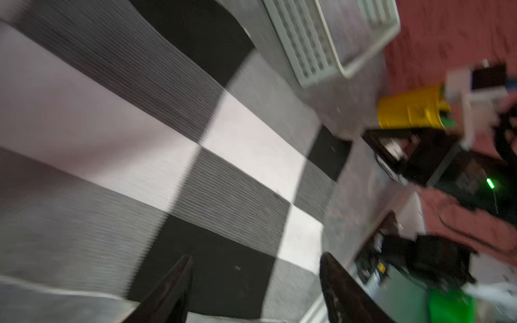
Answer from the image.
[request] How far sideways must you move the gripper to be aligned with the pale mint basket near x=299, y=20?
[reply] right: 5.9 cm
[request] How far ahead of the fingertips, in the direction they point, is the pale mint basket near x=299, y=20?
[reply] ~24.6 cm
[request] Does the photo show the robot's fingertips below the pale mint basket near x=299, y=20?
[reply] yes
